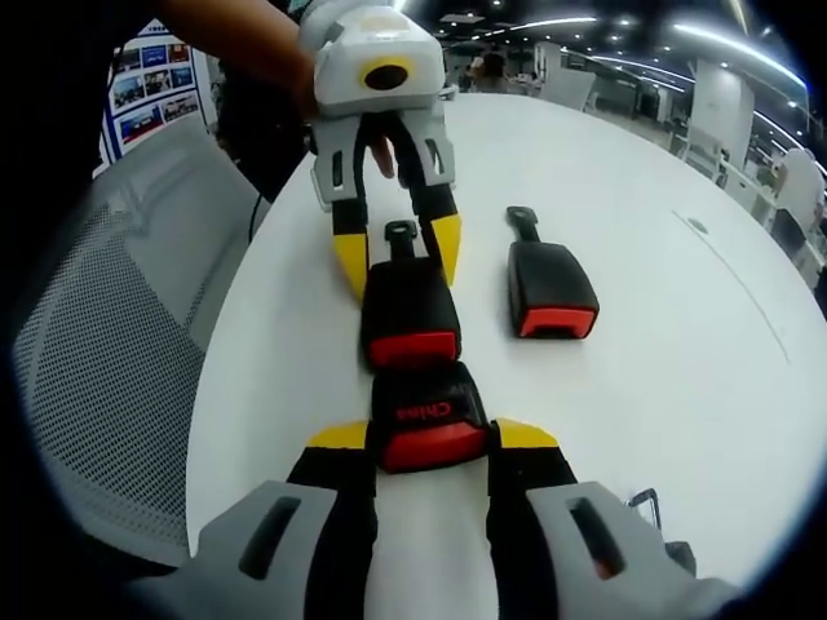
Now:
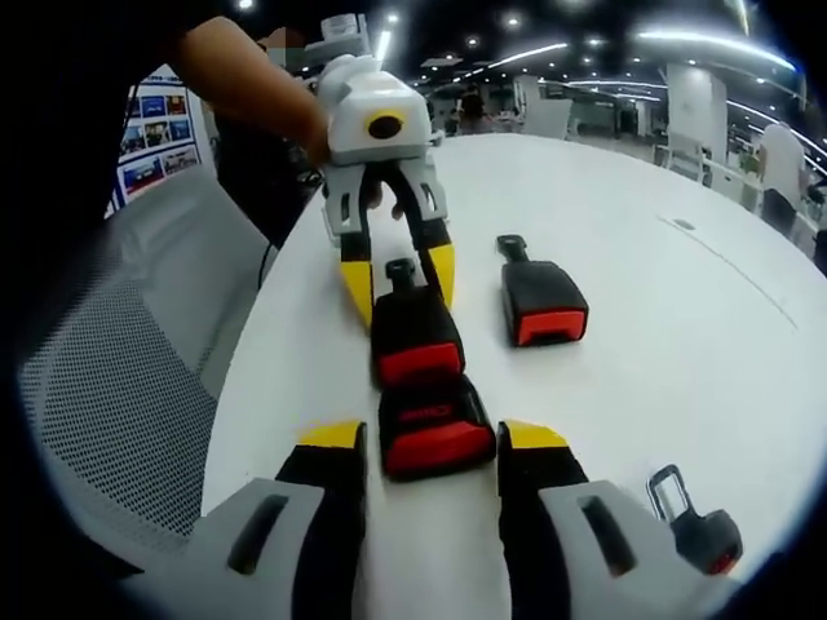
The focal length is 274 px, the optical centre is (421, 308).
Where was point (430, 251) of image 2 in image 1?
[433, 222]
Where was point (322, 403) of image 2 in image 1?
[310, 380]
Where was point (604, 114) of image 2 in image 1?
[625, 93]
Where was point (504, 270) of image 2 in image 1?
[512, 249]
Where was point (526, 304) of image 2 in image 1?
[534, 295]
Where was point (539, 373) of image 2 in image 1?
[539, 369]
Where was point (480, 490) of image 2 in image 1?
[467, 488]
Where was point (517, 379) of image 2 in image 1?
[516, 372]
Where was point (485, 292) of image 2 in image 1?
[490, 268]
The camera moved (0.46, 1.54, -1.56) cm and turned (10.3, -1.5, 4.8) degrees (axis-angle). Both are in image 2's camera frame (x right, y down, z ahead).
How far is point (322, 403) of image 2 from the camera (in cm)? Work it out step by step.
Same point in image 1: (310, 380)
Lens distortion: too large to triangulate
Estimated depth ≈ 16.3 cm
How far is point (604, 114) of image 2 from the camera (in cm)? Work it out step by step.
Same point in image 1: (625, 93)
Lens distortion: too large to triangulate
Estimated depth ≈ 348.4 cm
